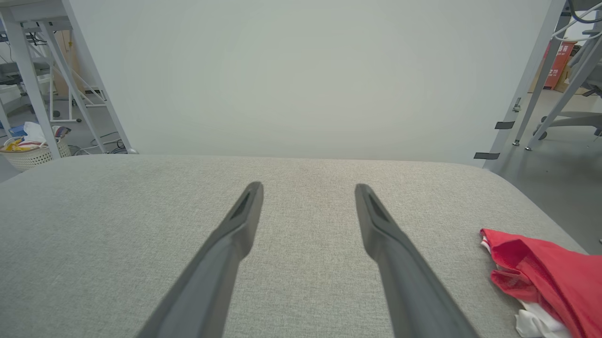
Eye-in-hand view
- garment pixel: column 546, row 277
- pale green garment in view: No.
